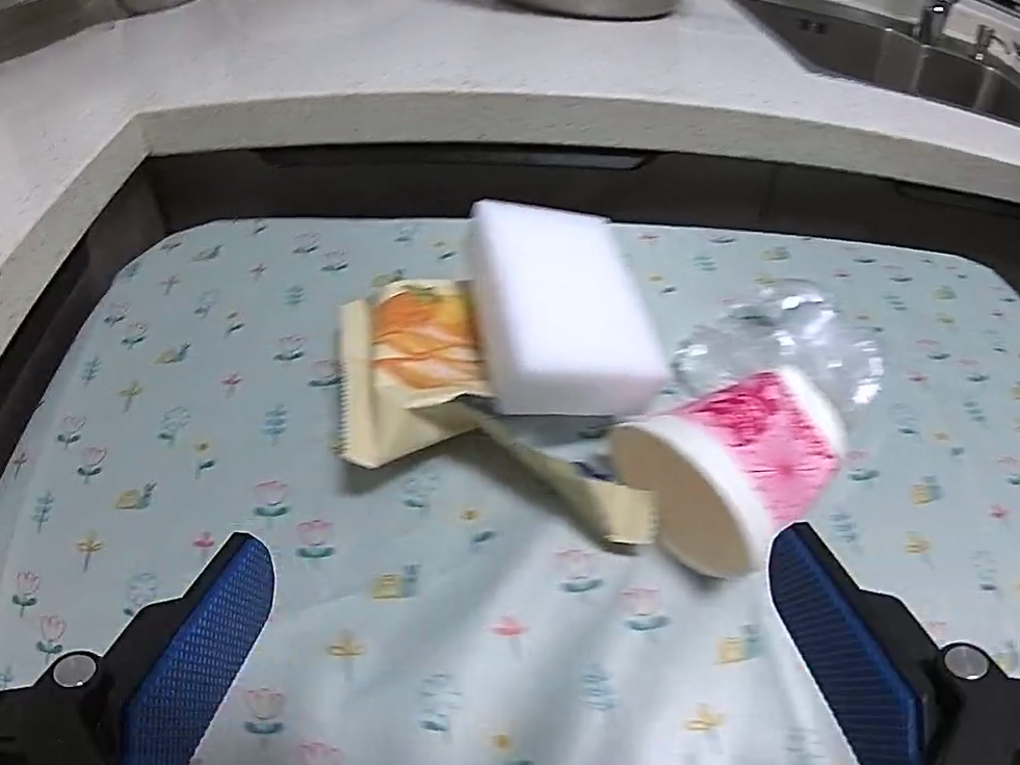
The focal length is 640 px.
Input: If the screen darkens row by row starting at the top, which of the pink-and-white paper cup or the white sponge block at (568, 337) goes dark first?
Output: the white sponge block
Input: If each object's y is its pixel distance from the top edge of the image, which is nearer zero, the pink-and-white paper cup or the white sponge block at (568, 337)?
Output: the white sponge block
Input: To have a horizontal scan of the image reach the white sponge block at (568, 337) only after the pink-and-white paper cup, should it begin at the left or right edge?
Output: right
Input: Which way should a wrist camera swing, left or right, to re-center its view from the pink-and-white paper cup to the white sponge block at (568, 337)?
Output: left
